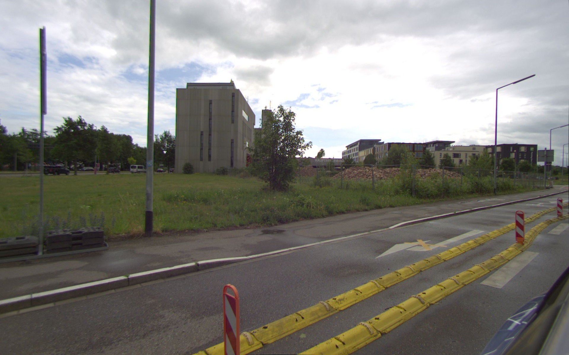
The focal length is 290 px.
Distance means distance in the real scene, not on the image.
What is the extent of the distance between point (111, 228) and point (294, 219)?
4.93 m

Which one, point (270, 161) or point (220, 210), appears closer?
point (220, 210)

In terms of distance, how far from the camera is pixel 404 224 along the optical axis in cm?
895

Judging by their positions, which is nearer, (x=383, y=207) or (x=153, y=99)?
(x=153, y=99)

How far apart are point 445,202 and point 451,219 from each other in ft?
18.8

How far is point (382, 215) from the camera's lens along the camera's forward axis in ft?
34.0

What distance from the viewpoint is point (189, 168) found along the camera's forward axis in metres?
77.6

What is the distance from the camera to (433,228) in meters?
8.41

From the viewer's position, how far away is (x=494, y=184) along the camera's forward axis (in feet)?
81.3

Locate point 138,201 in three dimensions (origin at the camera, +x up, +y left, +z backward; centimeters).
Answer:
(-107, 580, -1201)

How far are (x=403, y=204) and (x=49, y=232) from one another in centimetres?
1316

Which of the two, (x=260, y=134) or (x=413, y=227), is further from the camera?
(x=260, y=134)

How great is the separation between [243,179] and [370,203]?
1214 inches

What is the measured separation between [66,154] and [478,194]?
59.6 meters

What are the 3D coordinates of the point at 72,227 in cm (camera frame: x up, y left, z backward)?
(-106, 429, -605)

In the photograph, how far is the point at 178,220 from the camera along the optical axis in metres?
7.58

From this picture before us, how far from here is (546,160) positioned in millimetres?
37740

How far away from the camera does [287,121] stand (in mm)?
18172

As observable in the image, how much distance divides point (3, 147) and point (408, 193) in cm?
8399

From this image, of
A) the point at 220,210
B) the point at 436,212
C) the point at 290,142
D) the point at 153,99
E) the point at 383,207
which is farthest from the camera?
the point at 290,142

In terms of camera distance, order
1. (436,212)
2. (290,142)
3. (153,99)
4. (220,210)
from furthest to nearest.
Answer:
(290,142) > (436,212) > (220,210) > (153,99)

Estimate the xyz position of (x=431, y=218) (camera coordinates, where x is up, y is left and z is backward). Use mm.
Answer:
(-1507, -5288, -10282)

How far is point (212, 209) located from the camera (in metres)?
9.08
